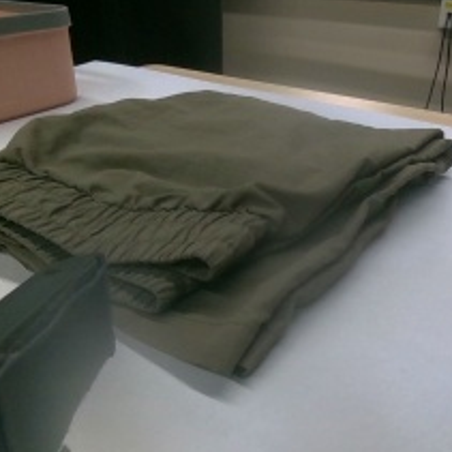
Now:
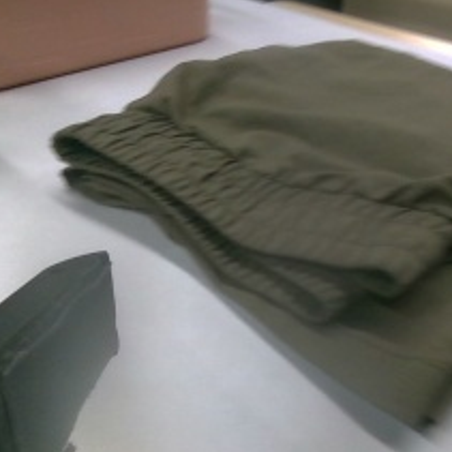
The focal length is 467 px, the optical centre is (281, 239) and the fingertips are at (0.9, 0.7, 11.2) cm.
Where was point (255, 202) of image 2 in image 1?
[104, 226]
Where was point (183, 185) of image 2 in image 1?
[32, 217]
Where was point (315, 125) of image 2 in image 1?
[161, 160]
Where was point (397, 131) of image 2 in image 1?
[230, 157]
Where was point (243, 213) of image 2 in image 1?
[91, 236]
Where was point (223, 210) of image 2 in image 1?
[72, 235]
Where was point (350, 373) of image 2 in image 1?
[179, 346]
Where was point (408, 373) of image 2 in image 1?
[221, 334]
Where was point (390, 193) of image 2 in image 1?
[213, 203]
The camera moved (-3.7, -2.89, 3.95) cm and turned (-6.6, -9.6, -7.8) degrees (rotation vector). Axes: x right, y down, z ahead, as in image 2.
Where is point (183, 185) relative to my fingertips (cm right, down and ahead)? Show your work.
In image 1: (32, 217)
Lens distortion: small
Corrected for the turn = (32, 217) rotated by (6.6, 9.6, 7.8) degrees = (130, 139)
Shift in x = 130 − 183 = -53 px
Pixels from centre = 130 − 281 = -151 px
Depth = (focal length × move right − pixels from centre × move ahead) / shift = (467 × (-3.7) − (-151) × 3.95) / (-53) = (-1727.9 − (-596.45)) / (-53) = -1131.45 / (-53) = 21.3 cm
Right of the camera = (x − centre x) × depth / focal length = (183 − 281) × 21.3 / 467 = -4.5 cm
Down from the camera = (y − centre y) × depth / focal length = (185 − 239) × 21.3 / 467 = -2.5 cm
Offset = (right, down, depth) − fingertips = (-4.5, -2.5, 21.3) − (0.9, 0.7, 11.2) = (-5.4, -3.2, 10.1) cm
Is that point where the fingertips would close? no
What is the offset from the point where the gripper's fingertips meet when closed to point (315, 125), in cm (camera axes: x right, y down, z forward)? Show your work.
In image 1: (161, 160)
Lens distortion: small
Corrected for the turn = (161, 160) rotated by (6.6, 9.6, 7.8) degrees = (255, 96)
Shift in x = 255 − 315 = -60 px
Pixels from centre = 255 − 281 = -26 px
Depth = (focal length × move right − pixels from centre × move ahead) / shift = (467 × (-3.7) − (-26) × 3.95) / (-60) = (-1727.9 − (-102.7)) / (-60) = -1625.2 / (-60) = 27.1 cm
Right of the camera = (x − centre x) × depth / focal length = (315 − 281) × 27.1 / 467 = 2.0 cm
Down from the camera = (y − centre y) × depth / focal length = (125 − 239) × 27.1 / 467 = -6.6 cm
Offset = (right, down, depth) − fingertips = (2.0, -6.6, 27.1) − (0.9, 0.7, 11.2) = (1.1, -7.3, 15.9) cm
Is that point where the fingertips would close? no
